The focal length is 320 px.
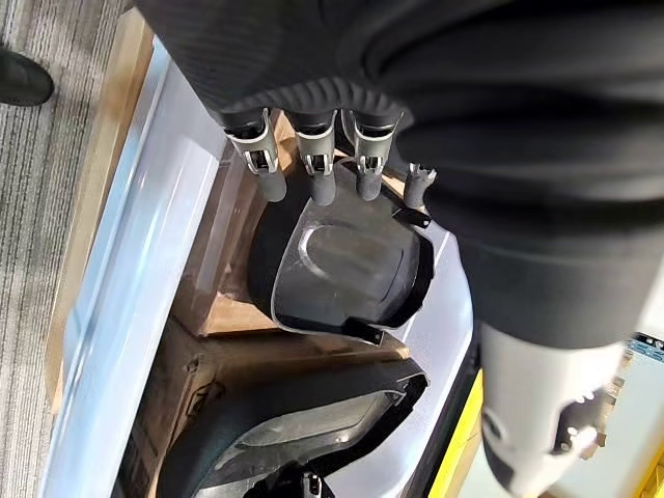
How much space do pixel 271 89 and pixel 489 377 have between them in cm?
8.1

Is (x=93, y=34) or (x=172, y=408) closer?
(x=172, y=408)

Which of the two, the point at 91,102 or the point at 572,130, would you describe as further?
the point at 91,102

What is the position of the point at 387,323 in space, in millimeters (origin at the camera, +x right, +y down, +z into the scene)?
(57, 66, 385)

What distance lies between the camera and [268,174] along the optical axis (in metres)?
0.153

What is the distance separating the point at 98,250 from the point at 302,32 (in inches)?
5.20

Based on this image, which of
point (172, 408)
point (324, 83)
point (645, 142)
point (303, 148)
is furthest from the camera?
point (172, 408)

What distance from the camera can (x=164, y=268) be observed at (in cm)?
13.6

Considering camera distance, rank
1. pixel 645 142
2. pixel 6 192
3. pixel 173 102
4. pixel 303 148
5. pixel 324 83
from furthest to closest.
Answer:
pixel 6 192 → pixel 303 148 → pixel 173 102 → pixel 324 83 → pixel 645 142

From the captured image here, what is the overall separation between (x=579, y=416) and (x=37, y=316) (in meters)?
0.775

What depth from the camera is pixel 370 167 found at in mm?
166

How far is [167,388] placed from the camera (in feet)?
0.810

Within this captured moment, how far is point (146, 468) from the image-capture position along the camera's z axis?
250 millimetres

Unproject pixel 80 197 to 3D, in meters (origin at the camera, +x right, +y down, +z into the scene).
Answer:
(-0.415, -0.113, 0.521)

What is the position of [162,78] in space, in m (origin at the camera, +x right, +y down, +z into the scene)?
(-0.070, -0.075, 0.128)

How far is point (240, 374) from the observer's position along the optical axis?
242mm

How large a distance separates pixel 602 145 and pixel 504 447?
0.064 meters

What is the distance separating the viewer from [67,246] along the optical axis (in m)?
0.559

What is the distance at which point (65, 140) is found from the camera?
517 mm

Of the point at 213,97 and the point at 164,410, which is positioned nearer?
the point at 213,97

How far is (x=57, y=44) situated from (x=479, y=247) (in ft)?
2.261

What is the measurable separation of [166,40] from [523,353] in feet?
0.314

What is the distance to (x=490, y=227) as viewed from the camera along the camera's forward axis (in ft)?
0.180
